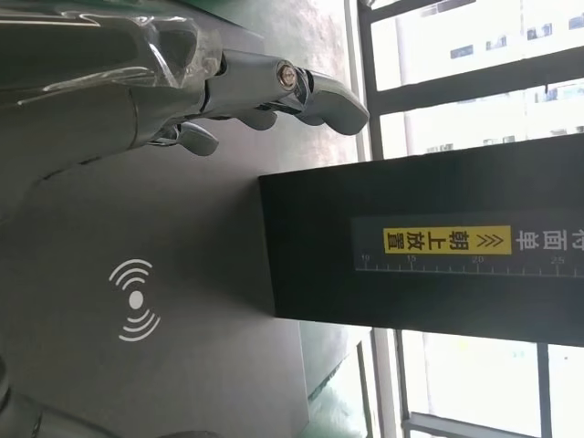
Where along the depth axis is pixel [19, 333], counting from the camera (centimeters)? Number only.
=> 17.7
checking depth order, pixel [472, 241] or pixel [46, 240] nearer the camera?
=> pixel [46, 240]
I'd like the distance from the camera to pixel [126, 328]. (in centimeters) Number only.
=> 23.6
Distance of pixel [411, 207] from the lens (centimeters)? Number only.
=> 31.3
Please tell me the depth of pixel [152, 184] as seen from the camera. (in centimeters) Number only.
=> 26.7
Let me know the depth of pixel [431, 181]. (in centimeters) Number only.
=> 30.4
